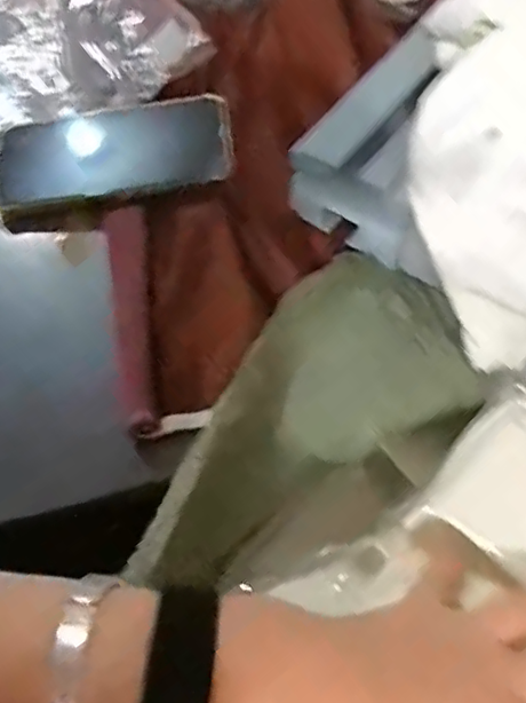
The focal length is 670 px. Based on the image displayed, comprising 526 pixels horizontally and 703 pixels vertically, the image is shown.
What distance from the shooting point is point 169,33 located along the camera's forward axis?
0.504 meters

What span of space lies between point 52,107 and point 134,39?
0.084 meters

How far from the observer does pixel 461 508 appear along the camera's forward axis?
1.064 ft

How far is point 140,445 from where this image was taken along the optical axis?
37.9cm

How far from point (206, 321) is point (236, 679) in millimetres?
290

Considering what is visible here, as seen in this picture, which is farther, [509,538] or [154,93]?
[154,93]

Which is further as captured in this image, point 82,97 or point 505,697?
point 82,97

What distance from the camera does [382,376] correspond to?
1.275 feet

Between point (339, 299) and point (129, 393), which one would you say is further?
point (129, 393)

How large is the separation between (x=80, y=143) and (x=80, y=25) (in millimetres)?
112

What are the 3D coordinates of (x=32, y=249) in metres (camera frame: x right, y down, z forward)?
(-0.151, -0.067, 0.444)

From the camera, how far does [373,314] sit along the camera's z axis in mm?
405

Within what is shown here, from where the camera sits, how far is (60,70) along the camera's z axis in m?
0.518

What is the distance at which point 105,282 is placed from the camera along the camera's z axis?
45.5cm

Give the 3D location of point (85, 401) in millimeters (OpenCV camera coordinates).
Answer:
(-124, 35, 471)

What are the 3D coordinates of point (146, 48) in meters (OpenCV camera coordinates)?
(-0.087, -0.226, 0.508)

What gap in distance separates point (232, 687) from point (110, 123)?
40.6 centimetres

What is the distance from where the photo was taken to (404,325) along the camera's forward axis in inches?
16.13

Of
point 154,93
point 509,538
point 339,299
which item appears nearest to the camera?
point 509,538

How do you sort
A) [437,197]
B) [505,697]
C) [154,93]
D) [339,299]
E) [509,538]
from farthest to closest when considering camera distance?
1. [154,93]
2. [339,299]
3. [437,197]
4. [509,538]
5. [505,697]

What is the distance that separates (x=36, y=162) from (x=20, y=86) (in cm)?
8.3

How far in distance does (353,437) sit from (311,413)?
0.091ft

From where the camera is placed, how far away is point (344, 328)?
0.391 meters
